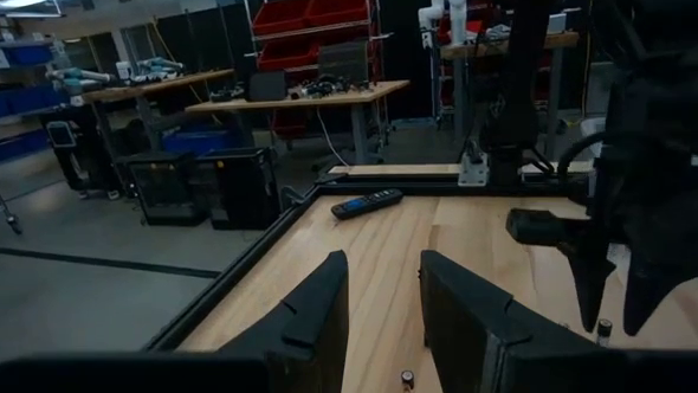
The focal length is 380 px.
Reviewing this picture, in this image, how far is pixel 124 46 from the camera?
4994 mm

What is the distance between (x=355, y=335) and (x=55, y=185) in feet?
16.871

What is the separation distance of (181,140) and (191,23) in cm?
231.8

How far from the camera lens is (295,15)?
3.520 metres

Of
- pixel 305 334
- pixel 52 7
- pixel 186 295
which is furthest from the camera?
pixel 52 7

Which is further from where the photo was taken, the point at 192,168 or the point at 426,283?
the point at 192,168

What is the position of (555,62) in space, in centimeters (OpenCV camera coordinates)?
(131.1, -85.3, 245.0)

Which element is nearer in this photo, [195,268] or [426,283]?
[426,283]

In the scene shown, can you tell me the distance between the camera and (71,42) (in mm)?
4884

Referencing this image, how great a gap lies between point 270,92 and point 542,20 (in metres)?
2.610

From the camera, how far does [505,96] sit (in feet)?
1.974

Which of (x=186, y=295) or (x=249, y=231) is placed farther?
(x=249, y=231)

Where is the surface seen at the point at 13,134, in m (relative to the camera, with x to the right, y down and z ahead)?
(-4.268, -0.791, 4.769)

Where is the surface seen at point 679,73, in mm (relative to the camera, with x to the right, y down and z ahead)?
(207, -77, 242)

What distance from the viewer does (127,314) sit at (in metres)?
1.896

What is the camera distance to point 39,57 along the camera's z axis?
184.50 inches

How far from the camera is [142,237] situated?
2.749 metres

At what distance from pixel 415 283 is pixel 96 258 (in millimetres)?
2712

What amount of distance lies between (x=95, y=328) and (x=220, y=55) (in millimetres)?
3687

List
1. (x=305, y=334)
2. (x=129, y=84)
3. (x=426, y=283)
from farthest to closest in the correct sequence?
1. (x=129, y=84)
2. (x=426, y=283)
3. (x=305, y=334)

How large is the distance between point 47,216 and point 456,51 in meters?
3.708

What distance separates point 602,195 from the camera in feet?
0.995

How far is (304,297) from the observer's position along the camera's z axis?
0.249ft
